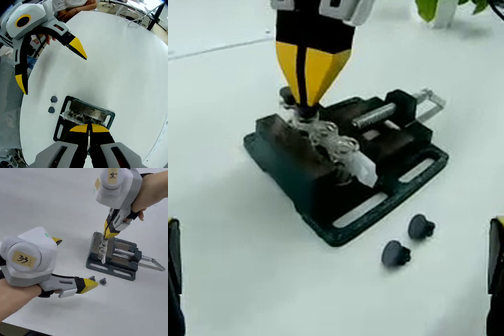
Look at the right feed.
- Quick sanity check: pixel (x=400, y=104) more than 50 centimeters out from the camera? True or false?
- false
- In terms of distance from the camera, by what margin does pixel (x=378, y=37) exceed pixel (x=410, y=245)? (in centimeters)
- The gap is 35.2 centimeters.
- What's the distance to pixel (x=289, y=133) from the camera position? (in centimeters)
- Roughly 21.0 centimeters.
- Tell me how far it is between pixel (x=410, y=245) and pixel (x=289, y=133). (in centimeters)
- Straight line: 12.1 centimeters.
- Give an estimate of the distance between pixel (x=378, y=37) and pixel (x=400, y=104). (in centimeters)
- It's about 35.5 centimeters.
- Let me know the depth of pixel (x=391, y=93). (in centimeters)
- It's roughly 27.2 centimeters from the lens.
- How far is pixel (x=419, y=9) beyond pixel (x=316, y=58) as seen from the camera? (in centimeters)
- 46.2 centimeters.
